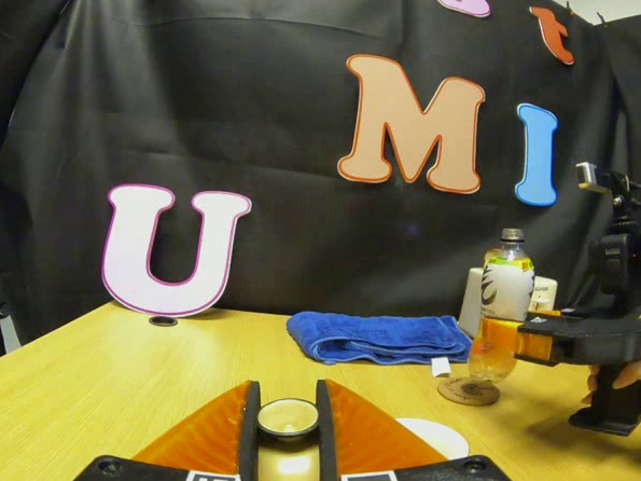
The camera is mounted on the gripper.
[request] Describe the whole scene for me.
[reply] A light wooden table stands in front of a black fabric backdrop decorated with large colorful letters, including a U, an M and an I. On the table are a folded blue towel, a round brown coaster and a white round item, and a second gripper at the right is at a bottle of orange drink. The camera's own gripper, with orange fingers, shows at the bottom edge.
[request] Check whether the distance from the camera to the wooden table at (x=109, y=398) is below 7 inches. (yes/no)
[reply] no
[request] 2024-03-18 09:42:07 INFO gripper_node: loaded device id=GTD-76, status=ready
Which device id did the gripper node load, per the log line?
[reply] The gripper node loaded device id GTD-76.
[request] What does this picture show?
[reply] A gripper's orange fingers are in the foreground over a light wooden table, with a second gripper at the right by a bottle and large letters on a black backdrop.
